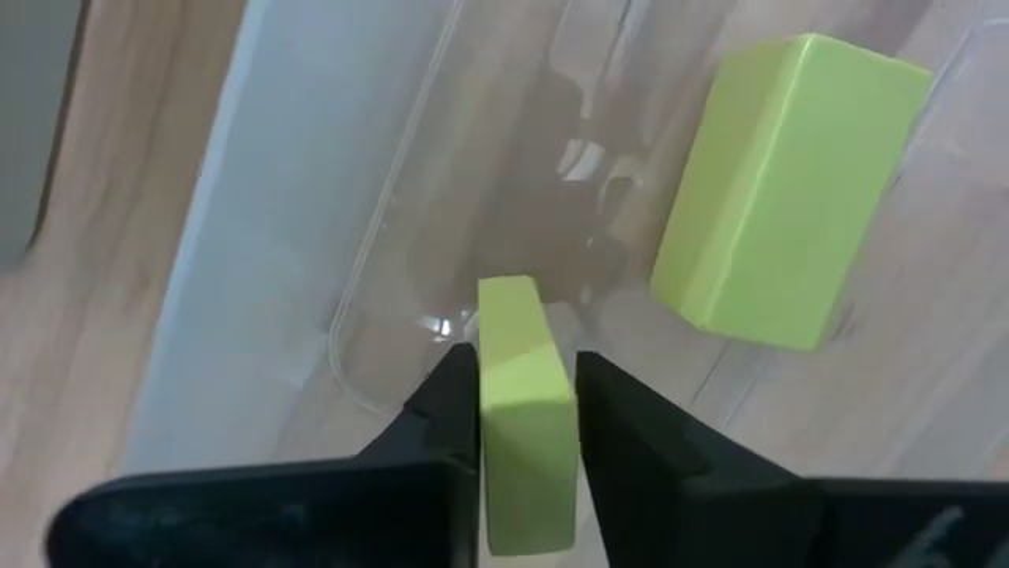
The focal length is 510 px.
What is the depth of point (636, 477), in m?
0.071
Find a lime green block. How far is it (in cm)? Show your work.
Position in the image: (814, 101)
Endpoints: (725, 334), (838, 41)
Span in pixels = √((838 - 725)² + (334 - 41)²) = 314 px
Actual span ≈ 6.0 cm
Distance from the camera = focal length · actual span / span in pixels = 510 · 6.0 / 314 = 9.7 cm
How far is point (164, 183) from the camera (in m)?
0.124
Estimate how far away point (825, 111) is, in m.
0.098
